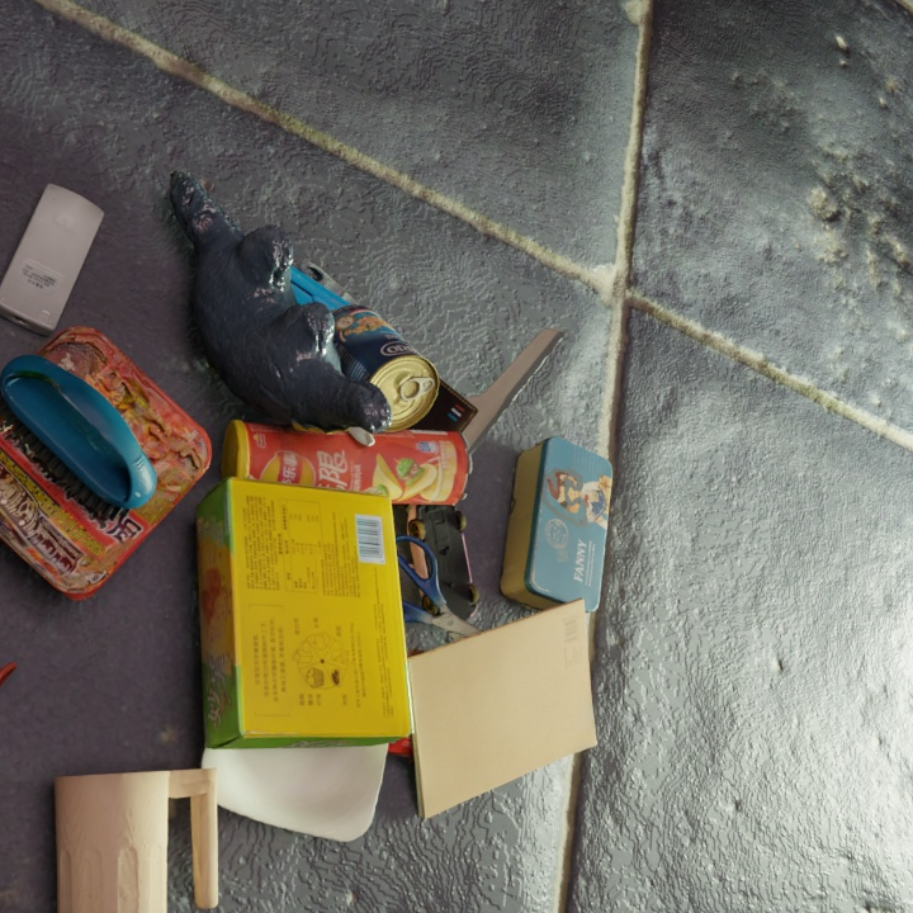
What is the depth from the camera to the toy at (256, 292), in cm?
100.9
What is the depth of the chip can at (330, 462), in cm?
103.5
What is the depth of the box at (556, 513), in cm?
115.7
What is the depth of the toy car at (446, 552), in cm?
109.5
